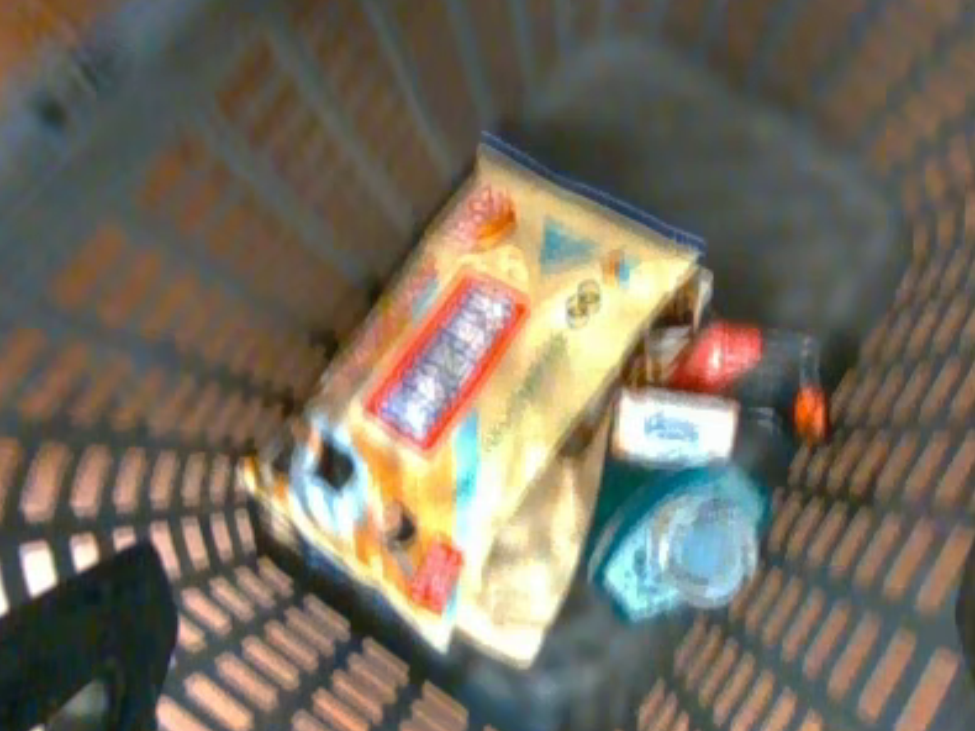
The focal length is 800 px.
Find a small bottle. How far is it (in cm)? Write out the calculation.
Location: (682, 534)
Edges: (588, 557), (763, 528)
Size in pixels = √((763 − 588)² + (557 − 528)²) = 177 px
True size ≈ 8.7 cm
Distance = focal length × true size ÷ size in pixels = 800 × 8.7 ÷ 177 = 39.3 cm
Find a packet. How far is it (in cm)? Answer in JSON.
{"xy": [460, 411], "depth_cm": 36.5}
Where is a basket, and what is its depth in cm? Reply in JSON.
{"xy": [966, 176], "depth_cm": 39.9}
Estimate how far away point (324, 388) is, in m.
0.385
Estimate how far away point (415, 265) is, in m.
0.406
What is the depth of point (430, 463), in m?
0.358
